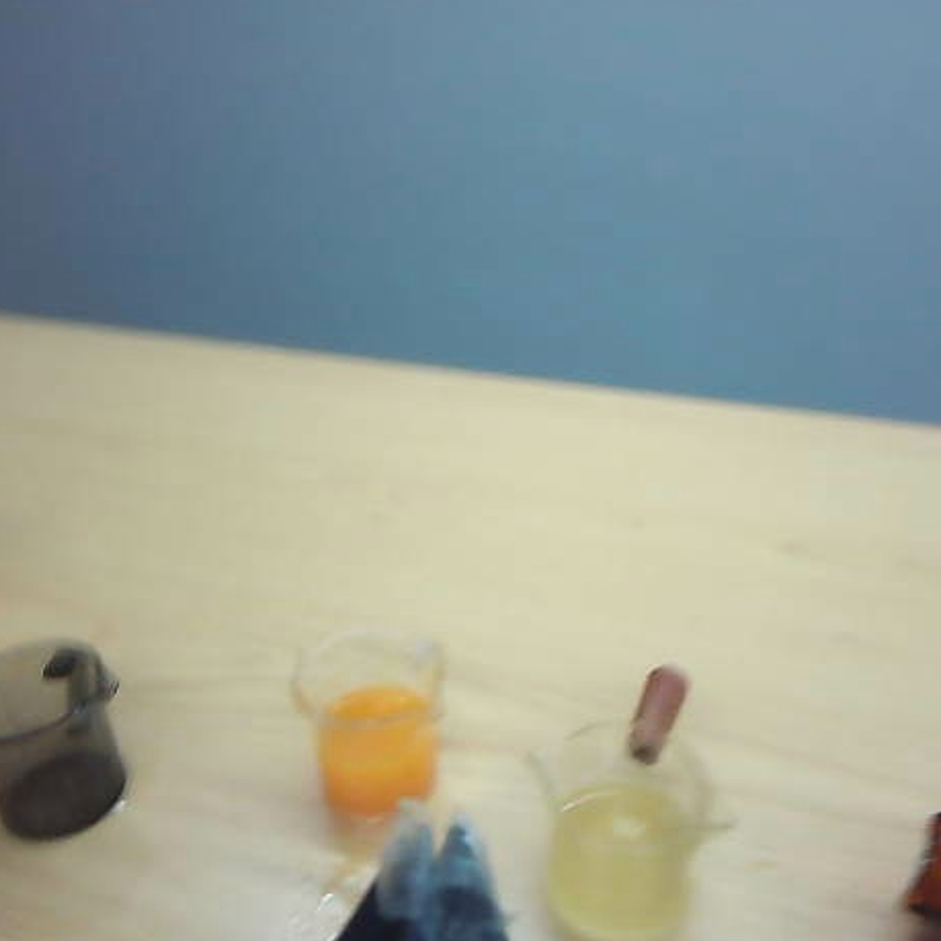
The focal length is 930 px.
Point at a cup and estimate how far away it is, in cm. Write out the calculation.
Pixel: (365, 687)
Edge pixels: (314, 725), (435, 725)
Span in the image = 435 − 314 = 121 px
True span ≈ 5.0 cm
Depth = focal length × true span ÷ span in the image = 930 × 5.0 ÷ 121 = 38.4 cm
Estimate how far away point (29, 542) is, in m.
0.563
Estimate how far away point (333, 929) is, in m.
0.345
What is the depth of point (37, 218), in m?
1.373
